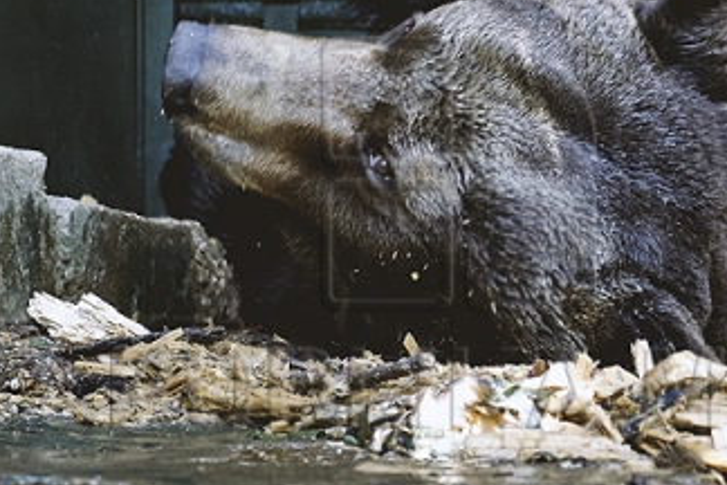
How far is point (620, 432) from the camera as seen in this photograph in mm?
2569

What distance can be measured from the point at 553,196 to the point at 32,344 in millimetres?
1251

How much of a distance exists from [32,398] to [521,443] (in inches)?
45.9

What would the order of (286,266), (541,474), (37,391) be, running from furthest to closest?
(286,266) > (37,391) > (541,474)

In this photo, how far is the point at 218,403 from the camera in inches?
126

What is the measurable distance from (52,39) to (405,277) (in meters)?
2.39

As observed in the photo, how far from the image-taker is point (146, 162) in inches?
263

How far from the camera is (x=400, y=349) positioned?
3925mm

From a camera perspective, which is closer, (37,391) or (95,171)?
(37,391)

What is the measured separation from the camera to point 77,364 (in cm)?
342

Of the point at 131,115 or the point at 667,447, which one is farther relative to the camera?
the point at 131,115

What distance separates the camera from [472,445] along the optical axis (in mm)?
2474

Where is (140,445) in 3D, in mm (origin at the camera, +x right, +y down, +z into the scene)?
(-377, 344, 2608)

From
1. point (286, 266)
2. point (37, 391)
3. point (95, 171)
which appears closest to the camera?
point (37, 391)

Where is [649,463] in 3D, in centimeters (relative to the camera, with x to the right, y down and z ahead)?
(45, 35, 238)

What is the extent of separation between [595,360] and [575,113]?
0.61 m

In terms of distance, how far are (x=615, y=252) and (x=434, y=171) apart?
18.6 inches

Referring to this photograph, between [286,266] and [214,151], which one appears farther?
[286,266]

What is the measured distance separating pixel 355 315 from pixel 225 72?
74cm

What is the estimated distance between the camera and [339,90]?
3706 mm

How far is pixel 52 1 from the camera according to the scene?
18.4ft

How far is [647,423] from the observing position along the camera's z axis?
2.53 m

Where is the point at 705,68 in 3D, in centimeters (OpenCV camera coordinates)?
(88, -45, 388)
